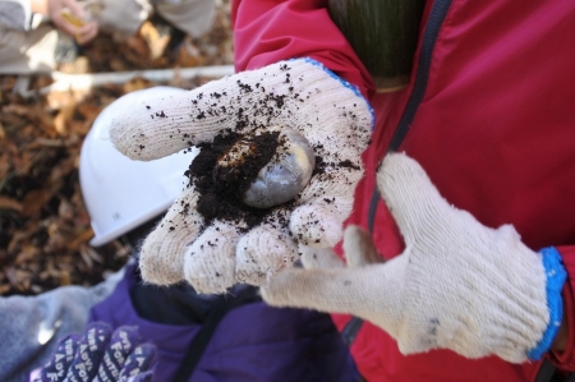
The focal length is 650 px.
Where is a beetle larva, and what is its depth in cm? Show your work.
Position in the image: (274, 170)
Edges: (217, 175), (314, 159)
Apparent span = √((314 - 217)² + (175 - 159)²) = 98 px
Physical span ≈ 5.7 cm
Distance = focal length × physical span / apparent span = 650 × 5.7 / 98 = 37.8 cm
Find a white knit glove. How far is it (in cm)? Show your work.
Position in the image: (438, 279)
Edges: (277, 274), (561, 302)
Apparent span = √((561 - 277)² + (302 - 274)²) = 285 px
Physical span ≈ 16.8 cm
Distance = focal length × physical span / apparent span = 650 × 16.8 / 285 = 38.3 cm
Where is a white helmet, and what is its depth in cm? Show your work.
Position in the image: (127, 176)
Edges: (115, 238), (142, 90)
Apparent span = √((142 - 115)² + (238 - 90)²) = 150 px
Physical span ≈ 17.3 cm
Distance = focal length × physical span / apparent span = 650 × 17.3 / 150 = 75.0 cm
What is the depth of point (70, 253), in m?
0.812
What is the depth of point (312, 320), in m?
0.573
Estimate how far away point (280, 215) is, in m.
0.369
